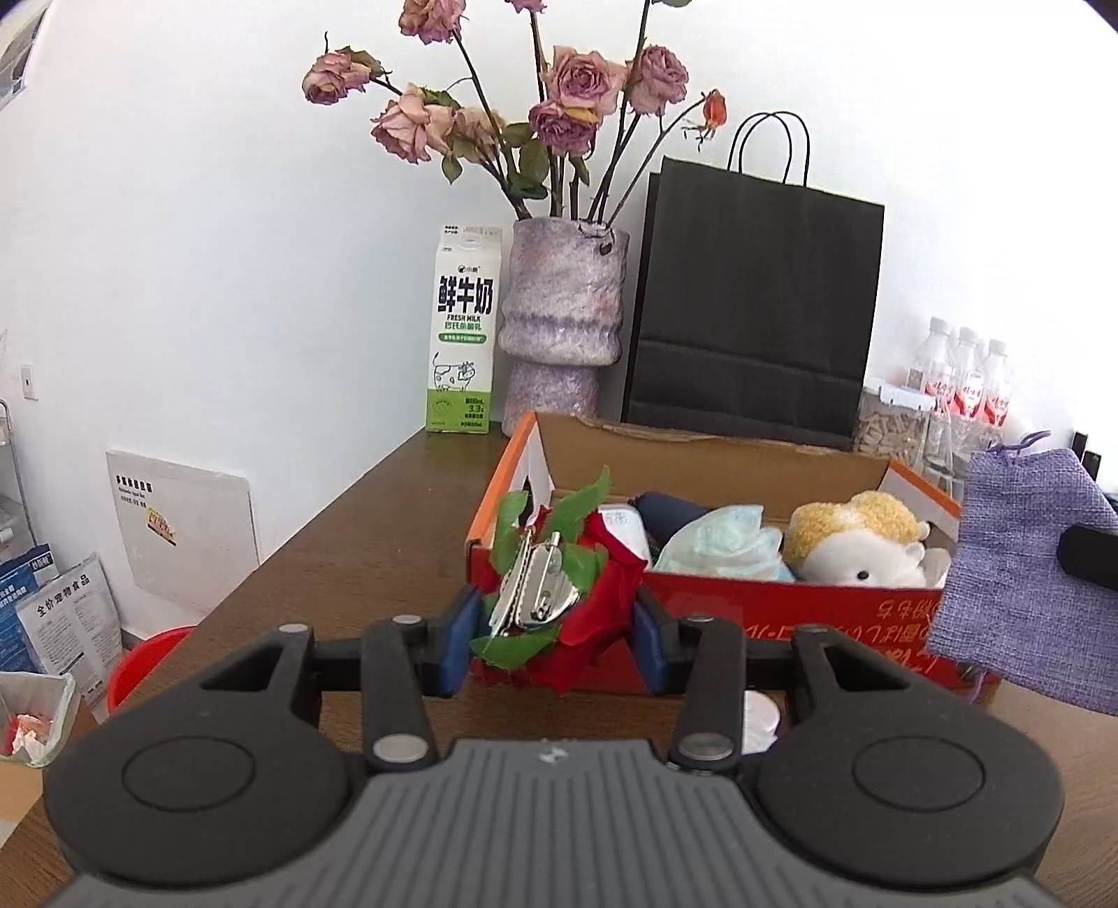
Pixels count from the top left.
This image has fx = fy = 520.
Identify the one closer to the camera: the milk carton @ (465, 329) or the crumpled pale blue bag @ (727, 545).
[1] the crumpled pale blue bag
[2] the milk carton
[1] the crumpled pale blue bag
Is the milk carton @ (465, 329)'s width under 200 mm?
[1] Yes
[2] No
[1] Yes
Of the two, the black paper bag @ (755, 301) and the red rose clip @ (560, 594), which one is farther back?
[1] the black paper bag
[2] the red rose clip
[1] the black paper bag
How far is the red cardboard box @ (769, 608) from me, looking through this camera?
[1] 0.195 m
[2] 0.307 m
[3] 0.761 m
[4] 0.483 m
[1] 0.195 m
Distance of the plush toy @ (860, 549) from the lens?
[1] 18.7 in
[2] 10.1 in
[2] 10.1 in
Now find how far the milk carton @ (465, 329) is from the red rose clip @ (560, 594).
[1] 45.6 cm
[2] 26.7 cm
[1] 45.6 cm
